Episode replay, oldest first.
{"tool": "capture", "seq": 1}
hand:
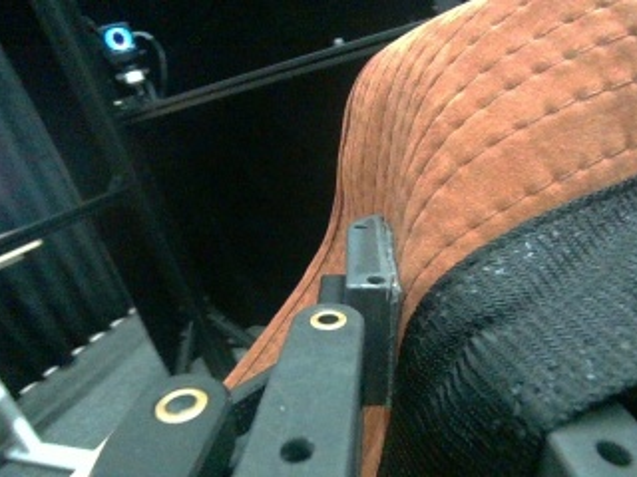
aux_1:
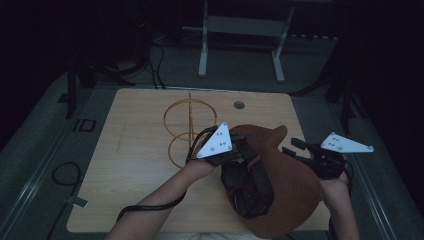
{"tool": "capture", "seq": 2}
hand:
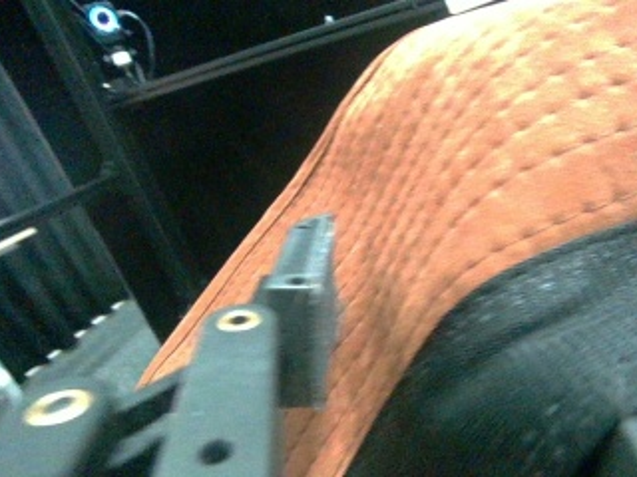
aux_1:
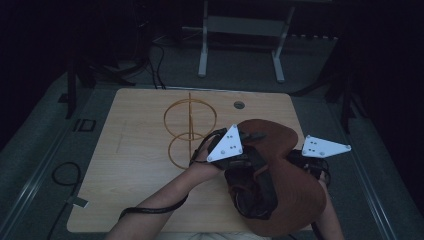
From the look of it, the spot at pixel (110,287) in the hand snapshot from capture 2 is 2.45 metres from the camera.
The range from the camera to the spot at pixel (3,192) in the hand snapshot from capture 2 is 2.00 metres.
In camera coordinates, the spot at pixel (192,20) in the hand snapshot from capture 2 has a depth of 1.24 metres.
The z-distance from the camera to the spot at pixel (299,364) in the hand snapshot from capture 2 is 0.09 metres.
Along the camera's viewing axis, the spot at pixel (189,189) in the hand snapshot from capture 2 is 1.42 metres out.
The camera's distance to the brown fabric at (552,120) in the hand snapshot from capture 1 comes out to 0.09 metres.
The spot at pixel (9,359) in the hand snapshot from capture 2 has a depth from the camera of 2.02 metres.
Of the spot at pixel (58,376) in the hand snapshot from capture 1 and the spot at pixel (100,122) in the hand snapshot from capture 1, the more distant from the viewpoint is the spot at pixel (58,376) in the hand snapshot from capture 1.
